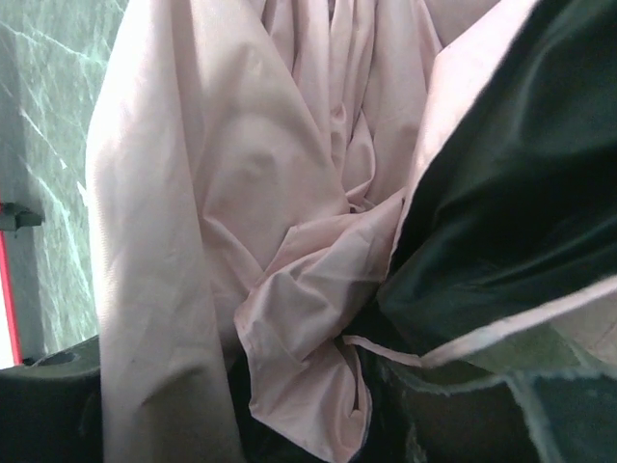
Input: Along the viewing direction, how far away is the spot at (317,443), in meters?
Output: 0.092
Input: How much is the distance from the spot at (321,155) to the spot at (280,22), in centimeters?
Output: 4.1
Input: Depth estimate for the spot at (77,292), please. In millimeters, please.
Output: 307
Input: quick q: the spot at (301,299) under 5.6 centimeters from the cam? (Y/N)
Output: N.
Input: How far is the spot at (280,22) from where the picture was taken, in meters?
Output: 0.118
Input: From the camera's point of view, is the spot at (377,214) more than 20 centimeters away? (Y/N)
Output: N.
